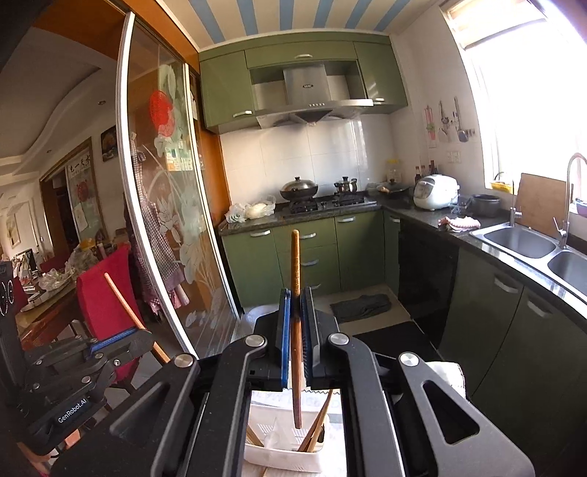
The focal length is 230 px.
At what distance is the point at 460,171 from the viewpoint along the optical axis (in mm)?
1234

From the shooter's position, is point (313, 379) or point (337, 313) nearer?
point (313, 379)

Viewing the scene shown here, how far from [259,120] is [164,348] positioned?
205.0 centimetres

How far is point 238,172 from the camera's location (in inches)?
80.45

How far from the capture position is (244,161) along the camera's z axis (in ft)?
6.609

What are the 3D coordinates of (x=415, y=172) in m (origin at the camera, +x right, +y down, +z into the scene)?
(1.080, -0.613, 1.699)

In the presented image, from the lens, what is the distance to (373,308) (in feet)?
5.413

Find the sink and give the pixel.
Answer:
(520, 242)

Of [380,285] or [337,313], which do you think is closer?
[337,313]

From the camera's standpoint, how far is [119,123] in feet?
1.907

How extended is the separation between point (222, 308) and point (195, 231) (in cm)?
58.8

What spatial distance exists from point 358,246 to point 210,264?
1112 mm

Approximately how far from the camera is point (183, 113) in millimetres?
1214

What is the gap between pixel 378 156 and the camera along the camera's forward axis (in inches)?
80.13

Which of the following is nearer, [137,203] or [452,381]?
[452,381]

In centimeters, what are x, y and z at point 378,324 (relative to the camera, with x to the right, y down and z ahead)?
(62.9, 59.7, 148.6)

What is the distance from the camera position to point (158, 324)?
188.2 cm

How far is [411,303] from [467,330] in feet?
2.025
